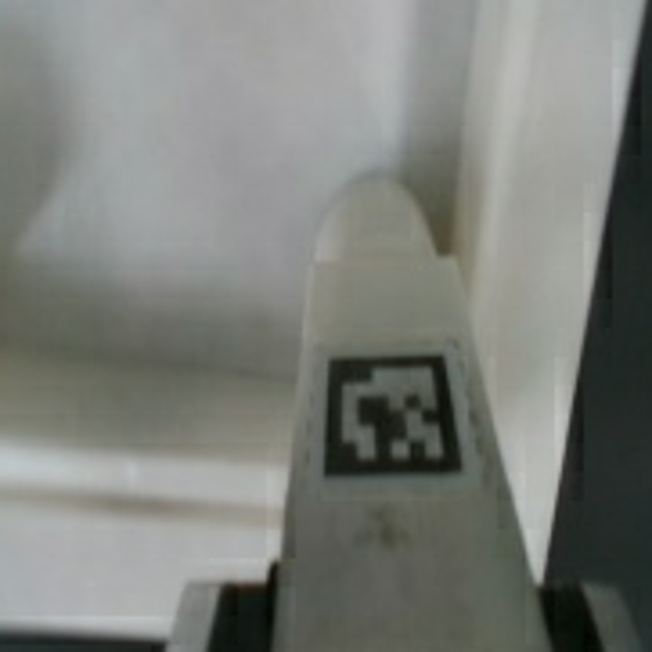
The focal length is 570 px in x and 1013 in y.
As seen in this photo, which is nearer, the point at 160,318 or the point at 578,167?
the point at 578,167

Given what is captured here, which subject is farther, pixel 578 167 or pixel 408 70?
pixel 408 70

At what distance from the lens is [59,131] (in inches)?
5.82

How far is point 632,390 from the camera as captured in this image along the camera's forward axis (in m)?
0.164

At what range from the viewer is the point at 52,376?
0.525ft

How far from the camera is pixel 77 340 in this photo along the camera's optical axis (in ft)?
0.529

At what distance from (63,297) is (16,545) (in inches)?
1.48

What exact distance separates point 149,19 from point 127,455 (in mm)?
60

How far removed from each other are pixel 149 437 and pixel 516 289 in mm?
92

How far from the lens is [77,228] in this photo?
15.4cm

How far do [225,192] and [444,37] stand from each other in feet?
0.199

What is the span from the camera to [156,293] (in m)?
0.158

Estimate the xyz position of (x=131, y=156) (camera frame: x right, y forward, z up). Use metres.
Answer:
(-0.050, 0.149, 0.024)

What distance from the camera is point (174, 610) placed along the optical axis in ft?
0.488

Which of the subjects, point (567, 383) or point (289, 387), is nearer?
point (567, 383)

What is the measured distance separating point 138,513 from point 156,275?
36 mm

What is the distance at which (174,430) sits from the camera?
147 millimetres

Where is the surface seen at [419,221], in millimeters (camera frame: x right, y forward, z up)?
(23, 141, 15)

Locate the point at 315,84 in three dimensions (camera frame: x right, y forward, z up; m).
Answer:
(-0.003, 0.144, 0.034)

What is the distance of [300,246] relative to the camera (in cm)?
15.4

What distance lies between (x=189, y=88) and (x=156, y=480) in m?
0.055
